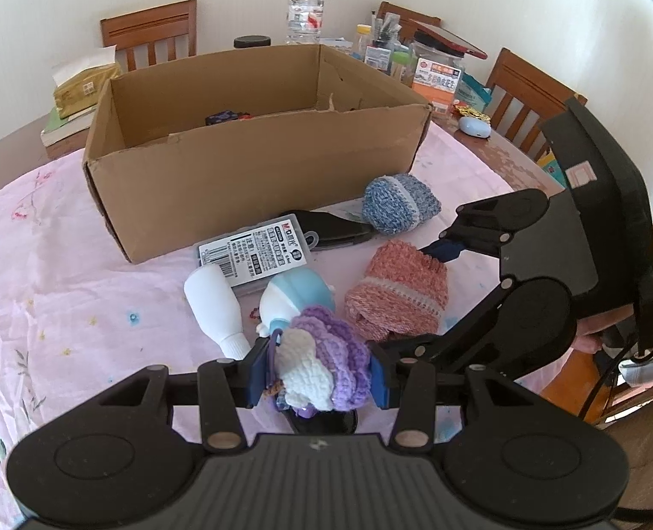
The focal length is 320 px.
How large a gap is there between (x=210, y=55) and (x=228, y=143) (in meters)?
0.219

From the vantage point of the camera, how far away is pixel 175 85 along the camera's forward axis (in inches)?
12.32

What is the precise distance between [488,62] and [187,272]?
1.284 metres

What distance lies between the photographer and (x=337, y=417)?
0.564 feet

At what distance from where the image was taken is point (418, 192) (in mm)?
283

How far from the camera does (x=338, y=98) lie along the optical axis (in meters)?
0.384

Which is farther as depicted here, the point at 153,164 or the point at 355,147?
the point at 355,147

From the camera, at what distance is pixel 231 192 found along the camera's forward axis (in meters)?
0.231

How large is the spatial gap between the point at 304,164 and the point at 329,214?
2.17 inches

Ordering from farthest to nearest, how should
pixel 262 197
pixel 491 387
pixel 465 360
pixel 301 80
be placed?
pixel 301 80 > pixel 262 197 > pixel 465 360 > pixel 491 387

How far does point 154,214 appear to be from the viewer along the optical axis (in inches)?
8.24

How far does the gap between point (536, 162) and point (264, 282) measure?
1013 millimetres

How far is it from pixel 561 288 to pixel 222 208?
23.5 centimetres

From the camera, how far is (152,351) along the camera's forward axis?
0.194 meters

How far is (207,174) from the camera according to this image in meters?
0.207

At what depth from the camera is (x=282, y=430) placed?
0.175 m

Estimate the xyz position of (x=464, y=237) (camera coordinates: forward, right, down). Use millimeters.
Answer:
(210, 98, -20)

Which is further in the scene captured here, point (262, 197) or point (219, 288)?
point (262, 197)

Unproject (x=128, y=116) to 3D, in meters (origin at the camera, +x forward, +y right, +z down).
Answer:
(0.307, -0.243, -0.185)

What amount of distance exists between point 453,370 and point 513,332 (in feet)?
0.116

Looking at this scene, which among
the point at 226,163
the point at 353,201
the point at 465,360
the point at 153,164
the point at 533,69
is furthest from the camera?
the point at 533,69

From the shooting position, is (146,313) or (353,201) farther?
(353,201)

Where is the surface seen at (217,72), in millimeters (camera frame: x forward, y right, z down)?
(329, -135, -242)
